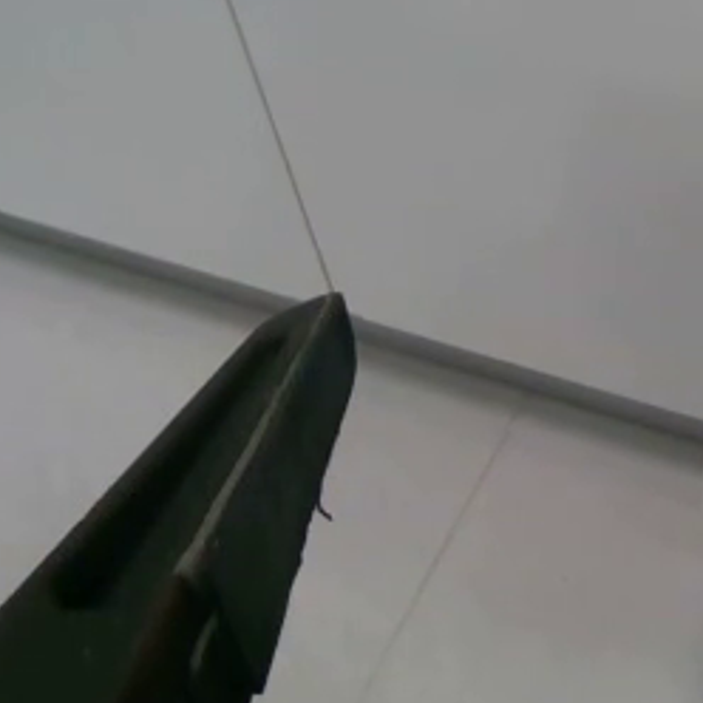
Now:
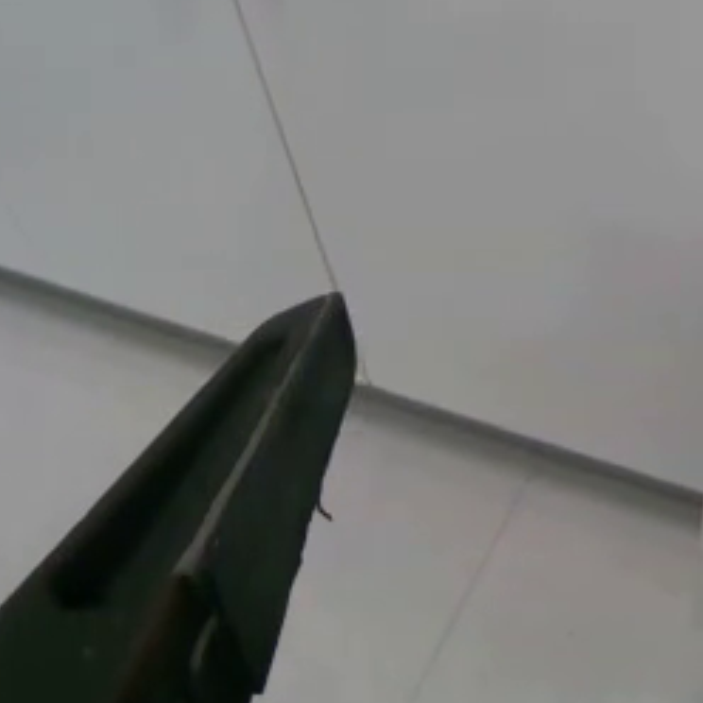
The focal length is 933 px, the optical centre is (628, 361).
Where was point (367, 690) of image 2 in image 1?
[336, 644]
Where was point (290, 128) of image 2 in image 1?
out of view
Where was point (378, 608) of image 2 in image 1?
[350, 555]
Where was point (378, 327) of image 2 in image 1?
[345, 234]
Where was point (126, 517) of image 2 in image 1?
on the gripper
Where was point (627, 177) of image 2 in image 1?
[620, 12]
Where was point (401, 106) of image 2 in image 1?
out of view
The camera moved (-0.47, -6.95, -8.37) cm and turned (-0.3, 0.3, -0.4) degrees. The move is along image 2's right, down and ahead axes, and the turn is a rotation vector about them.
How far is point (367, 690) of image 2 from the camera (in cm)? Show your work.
In image 1: (336, 644)
Lens distortion: small
Corrected for the turn = (336, 644) rotated by (0.3, -0.3, 0.4) degrees = (329, 637)
Disparity in y = 637 - 690 = -53 px
Pixels from centre = 637 - 361 = 276 px
Depth = (focal length × move down - pixels from centre × move ahead) / disparity = (933 × (-6.95) - 276 × (-8.37)) / (-53) = (-6484.35 - (-2310.12)) / (-53) = -4174.23 / (-53) = 78.8 cm
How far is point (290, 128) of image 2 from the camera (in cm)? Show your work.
In image 1: out of view, so can't triangulate
Depth by eye ≈ 62.5 cm
